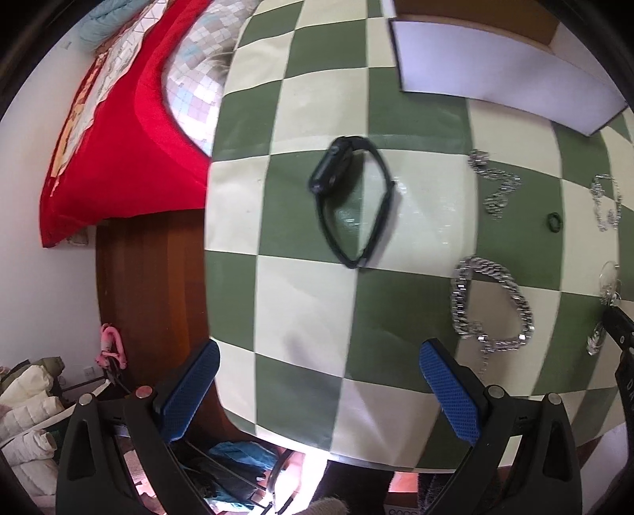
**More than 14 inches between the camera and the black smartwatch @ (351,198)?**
Nope

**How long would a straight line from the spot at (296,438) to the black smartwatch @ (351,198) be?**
8.0 inches

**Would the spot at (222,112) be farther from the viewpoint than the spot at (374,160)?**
Yep

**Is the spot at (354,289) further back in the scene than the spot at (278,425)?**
Nope

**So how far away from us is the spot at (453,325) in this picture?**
5.3 inches

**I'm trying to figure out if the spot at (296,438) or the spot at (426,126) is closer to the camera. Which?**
The spot at (426,126)

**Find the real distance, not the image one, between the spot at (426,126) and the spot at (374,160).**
1.8 inches

